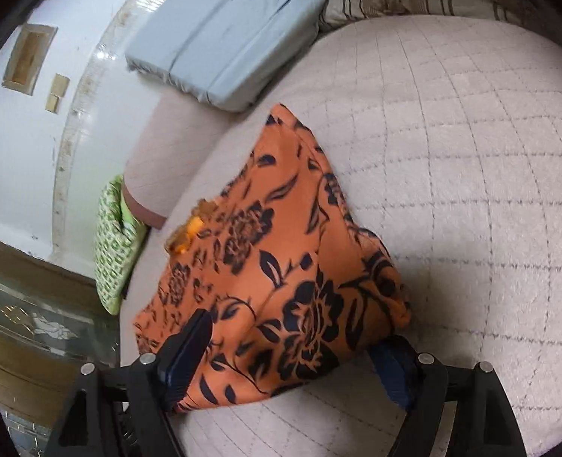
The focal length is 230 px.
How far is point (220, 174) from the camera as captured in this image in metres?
0.418

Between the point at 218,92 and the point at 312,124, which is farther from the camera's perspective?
the point at 218,92

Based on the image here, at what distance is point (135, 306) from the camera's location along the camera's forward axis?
0.635 meters

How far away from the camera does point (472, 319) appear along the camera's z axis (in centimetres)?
7.7

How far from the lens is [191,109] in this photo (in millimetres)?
501

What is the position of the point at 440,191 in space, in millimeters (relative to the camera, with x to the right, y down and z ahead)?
(98, -25, 116)

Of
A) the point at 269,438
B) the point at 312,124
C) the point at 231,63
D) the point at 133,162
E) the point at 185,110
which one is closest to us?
the point at 269,438

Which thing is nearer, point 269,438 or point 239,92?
point 269,438

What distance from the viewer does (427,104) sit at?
14.0cm

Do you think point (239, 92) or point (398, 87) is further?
point (239, 92)

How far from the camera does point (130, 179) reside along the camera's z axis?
64.5 centimetres

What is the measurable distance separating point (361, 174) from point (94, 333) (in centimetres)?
160.9

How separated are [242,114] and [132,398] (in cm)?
54.4

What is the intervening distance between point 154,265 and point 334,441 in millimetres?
645

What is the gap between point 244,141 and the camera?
390mm

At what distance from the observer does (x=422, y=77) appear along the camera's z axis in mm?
150

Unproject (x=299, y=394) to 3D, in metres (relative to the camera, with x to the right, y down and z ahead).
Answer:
(0.013, 0.113, 0.129)

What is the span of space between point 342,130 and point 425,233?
135mm

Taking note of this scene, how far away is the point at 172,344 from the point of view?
7.5 cm

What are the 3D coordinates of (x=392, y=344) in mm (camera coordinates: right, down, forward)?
(44, 45, 76)

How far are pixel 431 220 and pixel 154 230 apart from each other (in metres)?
0.873

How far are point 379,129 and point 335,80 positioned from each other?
13.7 centimetres

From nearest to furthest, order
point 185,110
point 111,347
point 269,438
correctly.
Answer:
1. point 269,438
2. point 185,110
3. point 111,347
